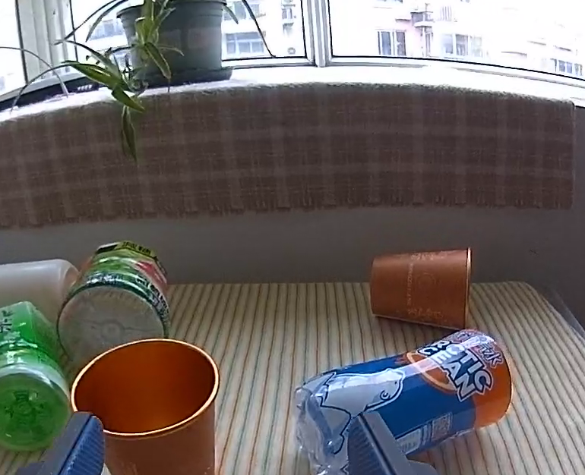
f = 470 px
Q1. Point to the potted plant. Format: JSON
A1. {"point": [172, 29]}

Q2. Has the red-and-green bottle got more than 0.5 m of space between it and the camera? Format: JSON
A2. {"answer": false}

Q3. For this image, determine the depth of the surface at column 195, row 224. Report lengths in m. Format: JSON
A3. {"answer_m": 0.491}

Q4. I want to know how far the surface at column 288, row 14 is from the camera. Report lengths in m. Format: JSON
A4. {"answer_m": 1.113}

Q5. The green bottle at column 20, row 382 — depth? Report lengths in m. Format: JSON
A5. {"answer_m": 0.233}

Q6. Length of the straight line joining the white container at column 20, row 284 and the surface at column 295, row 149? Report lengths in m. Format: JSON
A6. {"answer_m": 0.286}

